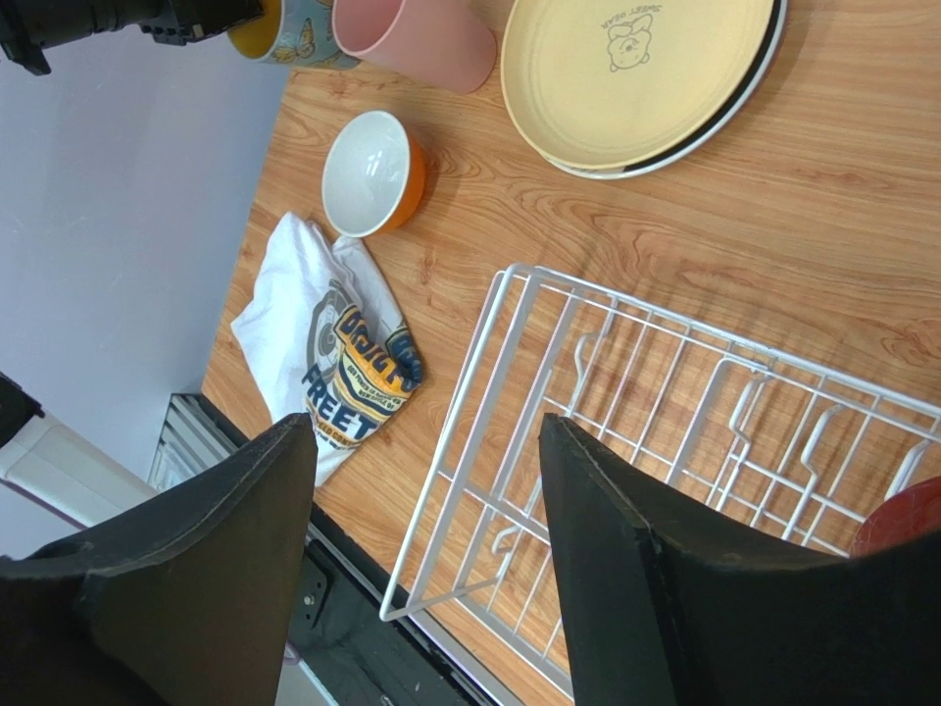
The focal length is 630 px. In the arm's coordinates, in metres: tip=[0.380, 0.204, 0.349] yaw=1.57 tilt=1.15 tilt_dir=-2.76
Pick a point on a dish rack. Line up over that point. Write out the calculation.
Dish rack: at (772, 434)
Spot straight below the gripper: (763, 427)
Offset right in the picture ≈ 0.006 m
Offset up in the picture ≈ -0.005 m
Picture right, in the arm's axes = (cos(yaw), sin(yaw)) = (cos(1.57), sin(1.57)) = (0.001, 1.000)
Picture up, in the arm's axes = (-sin(yaw), cos(yaw)) = (-1.000, 0.001)
Move = offset right × picture right + offset up × picture up = 0.006 × (0.001, 1.000) + (-0.005) × (-1.000, 0.001) = (0.005, 0.006) m
Goal = tip + move = (0.380, 0.204) + (0.005, 0.006) = (0.385, 0.210) m
Distance to move = √(0.005² + 0.006²) = 0.008 m
Already lined up (within 0.02 m)? 0.008 < 0.02, so yes
